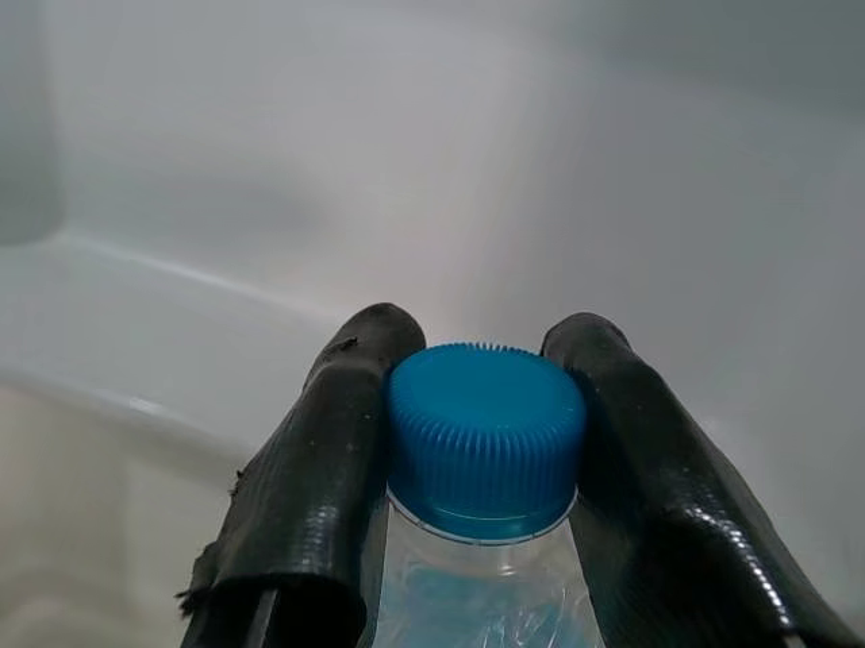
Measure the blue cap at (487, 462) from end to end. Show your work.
True size ≈ 2.8 cm
Edge pixels: (487, 346), (487, 542)
Size in the image = 542 - 346 = 196 px
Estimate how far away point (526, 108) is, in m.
0.14
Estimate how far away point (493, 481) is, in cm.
6.9
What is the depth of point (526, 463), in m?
0.07
